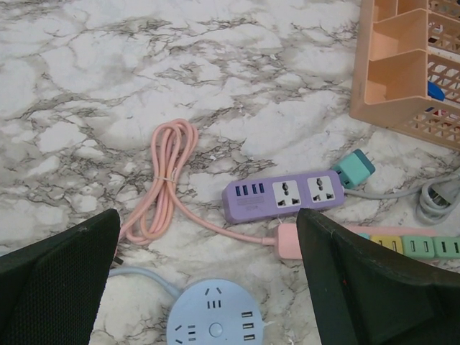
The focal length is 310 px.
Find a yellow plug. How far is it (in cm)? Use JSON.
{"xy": [391, 240], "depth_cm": 36.1}
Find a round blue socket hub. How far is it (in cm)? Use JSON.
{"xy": [215, 314], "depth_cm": 34.6}
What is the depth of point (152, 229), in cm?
38.1
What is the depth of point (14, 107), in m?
0.406
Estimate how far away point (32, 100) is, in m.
0.413
